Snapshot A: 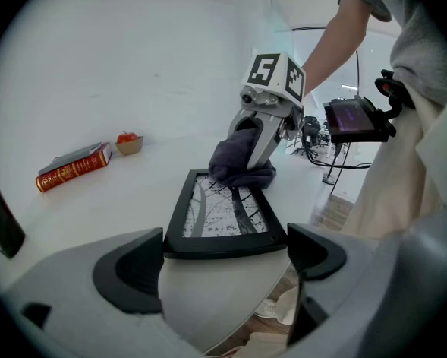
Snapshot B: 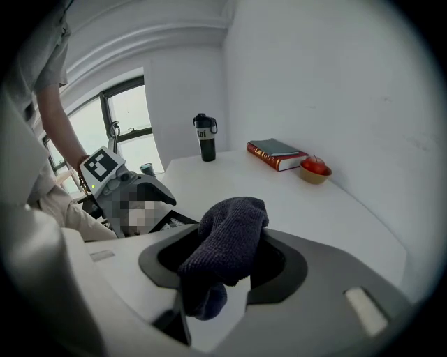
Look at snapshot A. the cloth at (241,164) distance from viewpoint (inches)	7.1
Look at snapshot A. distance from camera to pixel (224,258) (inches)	3.6
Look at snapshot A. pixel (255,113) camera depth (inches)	7.4
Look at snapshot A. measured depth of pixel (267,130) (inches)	6.4
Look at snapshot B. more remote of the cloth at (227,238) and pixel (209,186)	pixel (209,186)
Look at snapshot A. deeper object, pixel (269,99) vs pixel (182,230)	pixel (269,99)
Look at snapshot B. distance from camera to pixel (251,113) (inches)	30.2
